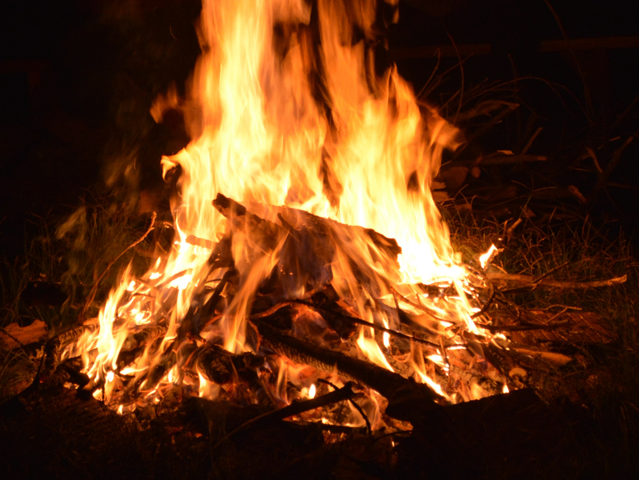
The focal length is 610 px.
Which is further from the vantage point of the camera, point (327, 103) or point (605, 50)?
point (605, 50)

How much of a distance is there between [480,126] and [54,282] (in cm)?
395

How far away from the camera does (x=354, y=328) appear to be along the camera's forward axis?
2.99m

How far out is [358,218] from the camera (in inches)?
153

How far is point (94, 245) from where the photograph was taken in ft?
13.8

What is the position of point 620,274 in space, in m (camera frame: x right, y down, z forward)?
(2.01, 0.23, 4.16)

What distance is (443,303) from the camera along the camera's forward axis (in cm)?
332

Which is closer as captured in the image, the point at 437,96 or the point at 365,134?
the point at 365,134

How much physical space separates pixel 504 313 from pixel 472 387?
658 millimetres

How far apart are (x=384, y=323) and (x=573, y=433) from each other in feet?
3.25

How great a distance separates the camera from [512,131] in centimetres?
674

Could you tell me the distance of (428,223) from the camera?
13.7ft

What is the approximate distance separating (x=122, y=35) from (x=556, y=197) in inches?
169

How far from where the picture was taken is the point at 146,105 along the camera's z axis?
556 centimetres

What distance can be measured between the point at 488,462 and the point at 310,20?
10.6 ft

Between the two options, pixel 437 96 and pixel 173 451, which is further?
pixel 437 96

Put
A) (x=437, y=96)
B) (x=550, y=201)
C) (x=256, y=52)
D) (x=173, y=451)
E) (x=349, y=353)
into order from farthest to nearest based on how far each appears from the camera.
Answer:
(x=437, y=96) → (x=550, y=201) → (x=256, y=52) → (x=349, y=353) → (x=173, y=451)

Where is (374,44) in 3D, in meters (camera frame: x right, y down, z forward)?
(0.46, -1.62, 5.09)

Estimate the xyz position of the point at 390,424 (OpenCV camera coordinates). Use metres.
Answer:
(0.30, 0.79, 2.63)

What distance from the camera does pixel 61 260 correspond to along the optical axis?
4.07 m

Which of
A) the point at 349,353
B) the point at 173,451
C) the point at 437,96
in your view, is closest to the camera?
the point at 173,451

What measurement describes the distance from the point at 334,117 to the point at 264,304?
66.5 inches

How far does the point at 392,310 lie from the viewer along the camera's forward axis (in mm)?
3091
